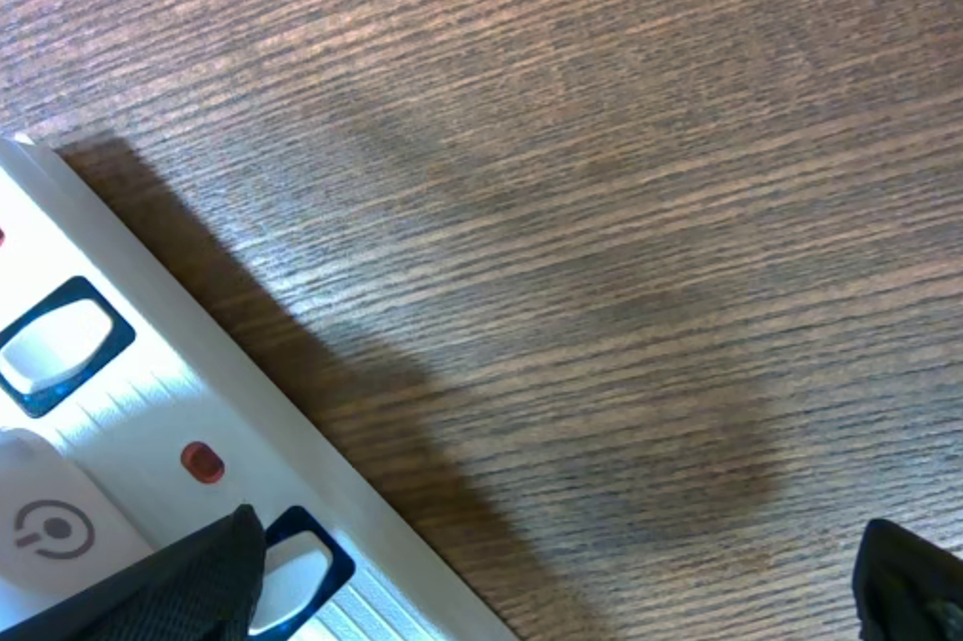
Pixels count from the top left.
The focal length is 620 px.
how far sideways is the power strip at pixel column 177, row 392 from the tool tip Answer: 6 centimetres left
